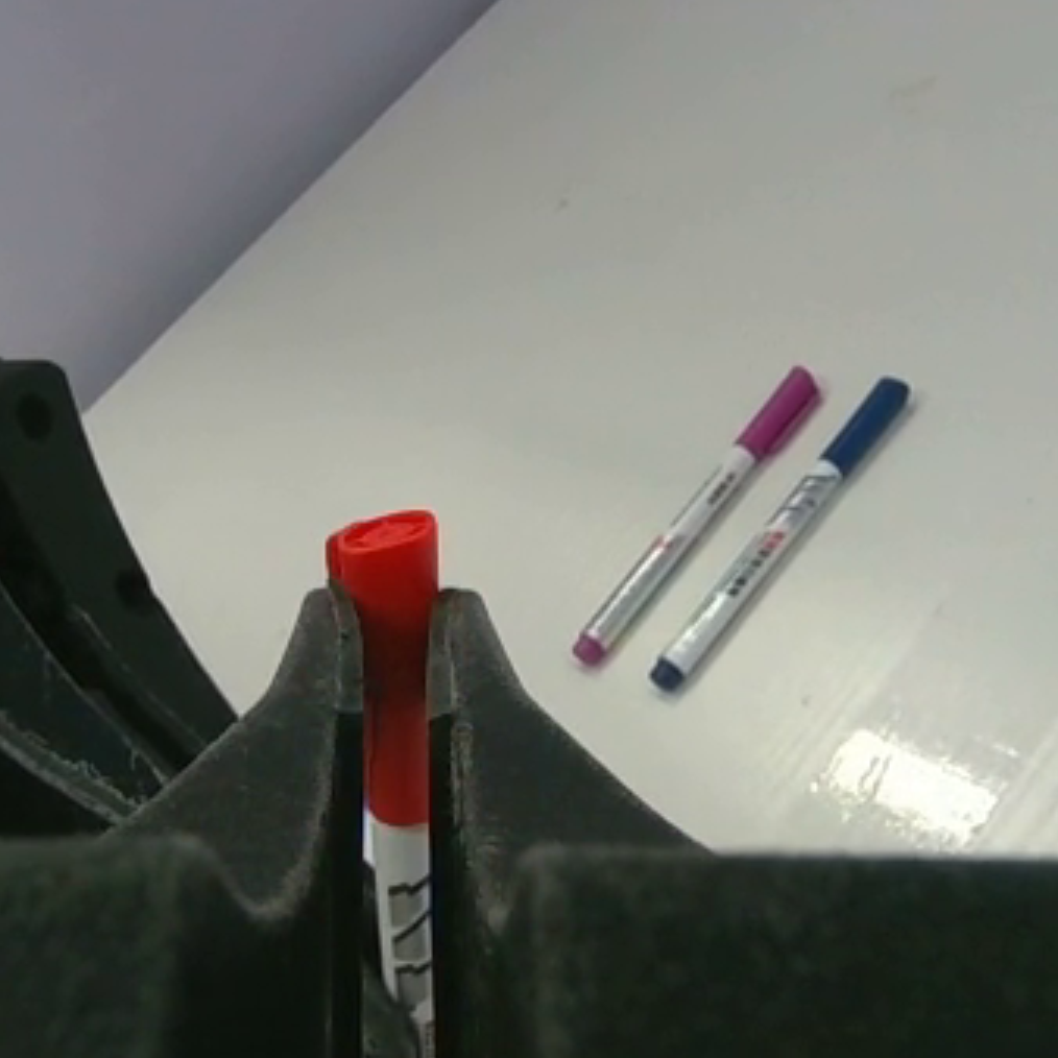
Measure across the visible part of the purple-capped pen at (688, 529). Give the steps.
Actual span ~ 13.8 cm
Edges: (582, 662), (811, 377)
Span in the image = sqrt((811 - 582)**2 + (662 - 377)**2) = 366 px
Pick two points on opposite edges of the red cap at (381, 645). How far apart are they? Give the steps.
Actual span ~ 3.3 cm
Edges: (381, 518), (381, 821)
Span in the image = 821 - 518 = 303 px
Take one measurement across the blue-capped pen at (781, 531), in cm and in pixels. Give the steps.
Actual span ~ 14.0 cm
Edges: (658, 687), (900, 383)
Span in the image = sqrt((900 - 658)**2 + (687 - 383)**2) = 389 px
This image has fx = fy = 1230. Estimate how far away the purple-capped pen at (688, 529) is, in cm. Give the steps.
Distance = focal length * actual span / span in the image = 1230 * 13.8 / 366 = 46.4 cm
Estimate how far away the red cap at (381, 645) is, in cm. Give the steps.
Distance = focal length * actual span / span in the image = 1230 * 3.3 / 303 = 13.4 cm
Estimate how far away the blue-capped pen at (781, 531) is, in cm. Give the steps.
Distance = focal length * actual span / span in the image = 1230 * 14.0 / 389 = 44.3 cm
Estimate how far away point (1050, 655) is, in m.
0.354
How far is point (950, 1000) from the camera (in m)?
0.032
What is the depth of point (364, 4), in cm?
83.5
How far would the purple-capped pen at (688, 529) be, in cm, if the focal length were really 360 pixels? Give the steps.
Distance = focal length * actual span / span in the image = 360 * 13.8 / 366 = 13.6 cm
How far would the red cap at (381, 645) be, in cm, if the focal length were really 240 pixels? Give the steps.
Distance = focal length * actual span / span in the image = 240 * 3.3 / 303 = 2.6 cm
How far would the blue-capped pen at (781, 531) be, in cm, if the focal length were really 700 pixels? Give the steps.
Distance = focal length * actual span / span in the image = 700 * 14.0 / 389 = 25.2 cm
